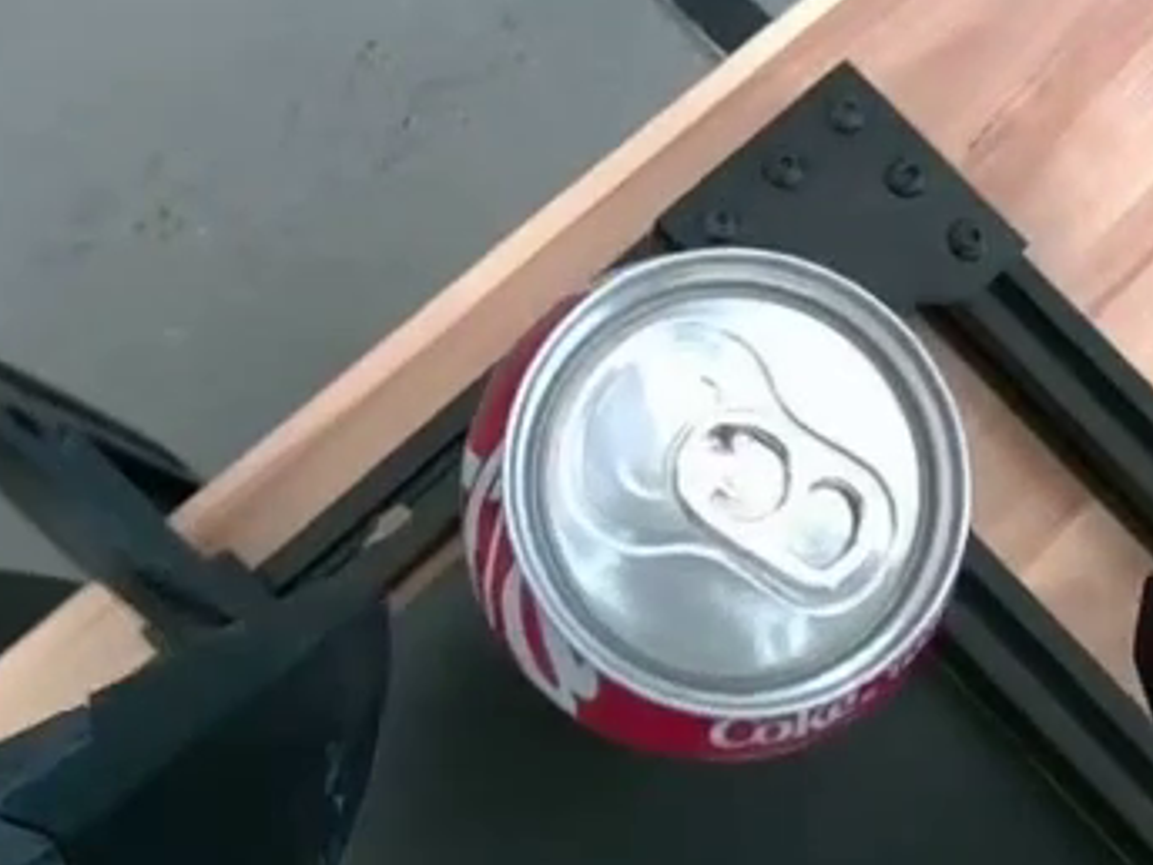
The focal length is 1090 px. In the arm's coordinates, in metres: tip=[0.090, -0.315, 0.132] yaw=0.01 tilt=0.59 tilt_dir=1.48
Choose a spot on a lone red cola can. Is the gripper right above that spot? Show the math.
Lone red cola can: pixel (725, 538)
Going straight down, the gripper lands at: (747, 628)
Offset right in the image ≈ -0.003 m
Offset up in the image ≈ 0.010 m
Image right, in the arm's axes = (cos(yaw), sin(yaw)) = (cos(0.01), sin(0.01)) = (1.000, 0.010)
Image up, in the arm's axes = (-sin(yaw), cos(yaw)) = (-0.010, 1.000)
Move = offset right × image right + offset up × image up = -0.003 × (1.000, 0.010) + 0.010 × (-0.010, 1.000) = (-0.003, 0.010) m
Target = tip + move = (0.090, -0.315) + (-0.003, 0.010) = (0.087, -0.305) m
Length of the move = √((-0.003)² + 0.010²) = 0.010 m
Lined up (within 0.02 m)? 0.010 < 0.02, so yes
